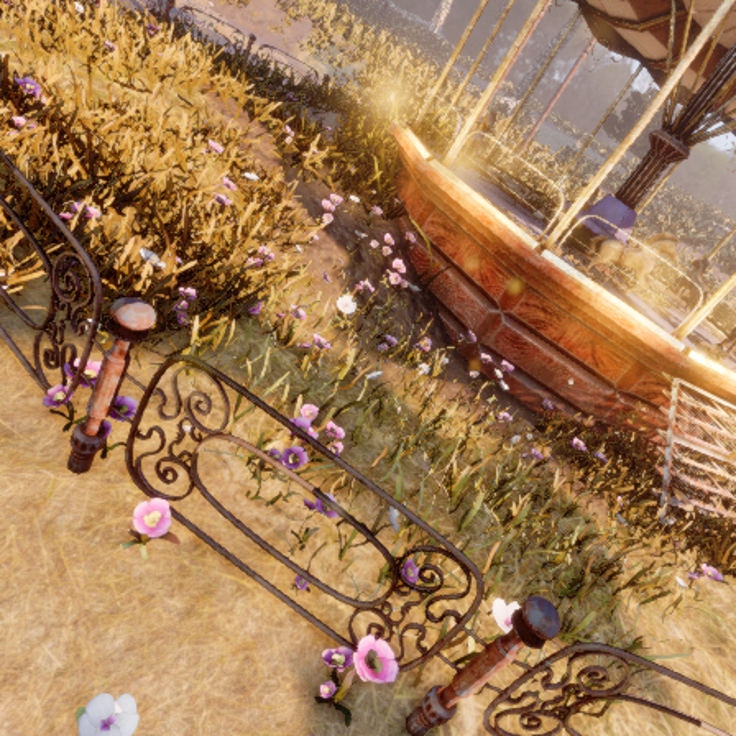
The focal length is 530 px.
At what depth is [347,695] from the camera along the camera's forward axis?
7.84 ft

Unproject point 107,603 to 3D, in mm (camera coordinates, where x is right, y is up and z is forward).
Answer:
(-1040, -955, 2237)

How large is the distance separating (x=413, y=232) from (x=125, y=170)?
13.1ft

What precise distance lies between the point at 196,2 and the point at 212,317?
20145mm

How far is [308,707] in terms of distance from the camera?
2.28 m

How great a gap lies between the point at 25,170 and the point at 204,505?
3.38 metres

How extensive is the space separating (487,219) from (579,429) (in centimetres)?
305

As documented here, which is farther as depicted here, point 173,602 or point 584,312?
point 584,312

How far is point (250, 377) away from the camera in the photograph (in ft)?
11.9

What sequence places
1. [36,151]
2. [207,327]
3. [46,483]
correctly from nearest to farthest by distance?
[46,483] < [207,327] < [36,151]

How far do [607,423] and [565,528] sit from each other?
2660mm

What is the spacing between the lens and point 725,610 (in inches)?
186

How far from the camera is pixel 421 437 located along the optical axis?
4.43 meters

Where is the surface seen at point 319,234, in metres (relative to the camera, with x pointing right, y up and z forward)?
(-0.58, 1.70, 6.74)

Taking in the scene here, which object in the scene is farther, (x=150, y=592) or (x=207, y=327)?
(x=207, y=327)

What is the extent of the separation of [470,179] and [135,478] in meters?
7.51

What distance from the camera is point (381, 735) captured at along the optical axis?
2.33 m

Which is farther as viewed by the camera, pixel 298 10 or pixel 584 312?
pixel 298 10

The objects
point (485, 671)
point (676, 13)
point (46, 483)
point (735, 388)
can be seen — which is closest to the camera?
point (485, 671)

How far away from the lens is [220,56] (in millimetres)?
8766

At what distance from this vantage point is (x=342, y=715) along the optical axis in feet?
7.60

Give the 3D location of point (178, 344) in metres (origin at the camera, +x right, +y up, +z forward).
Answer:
(-1.27, 0.16, 3.72)

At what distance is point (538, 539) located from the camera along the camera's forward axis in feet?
13.3
